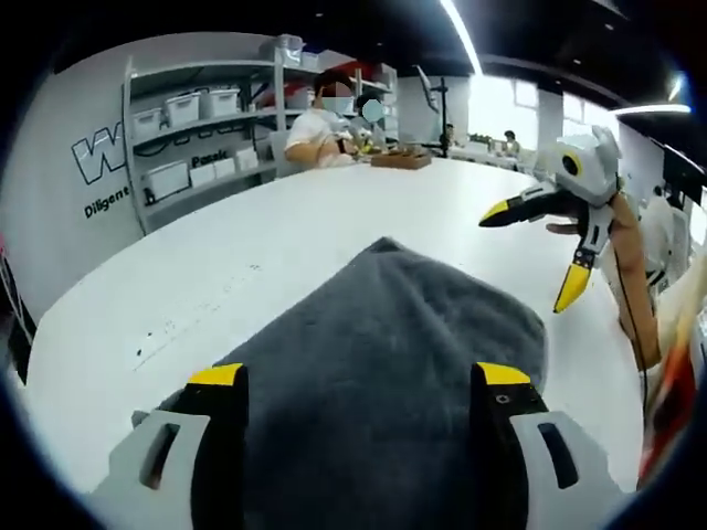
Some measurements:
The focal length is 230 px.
Query: What's nearer the camera in this picture, pixel (319, 427) or pixel (390, 76)?
Result: pixel (319, 427)
Query: How far is it from pixel (304, 308) over to pixel (390, 76)?
Result: 5.092 m
Query: Say the depth of pixel (382, 204).
Result: 0.576 m
Query: Looking at this photo, what's the depth of pixel (434, 448)?
Result: 0.115 m
Query: Of pixel (304, 308) and pixel (368, 173), which has the smaller depth?
Result: pixel (304, 308)
